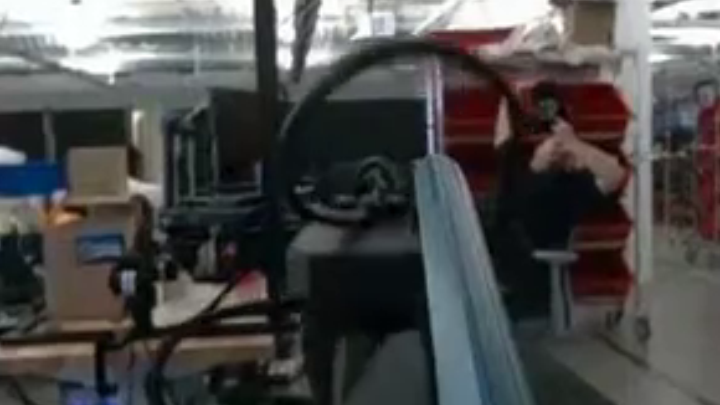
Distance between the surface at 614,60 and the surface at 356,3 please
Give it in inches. Around 63.0 inches
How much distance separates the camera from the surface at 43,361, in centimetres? Around 202.9 centimetres
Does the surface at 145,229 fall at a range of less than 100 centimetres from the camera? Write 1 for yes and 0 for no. 0
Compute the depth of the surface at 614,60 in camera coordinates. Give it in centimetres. Around 470.3 centimetres
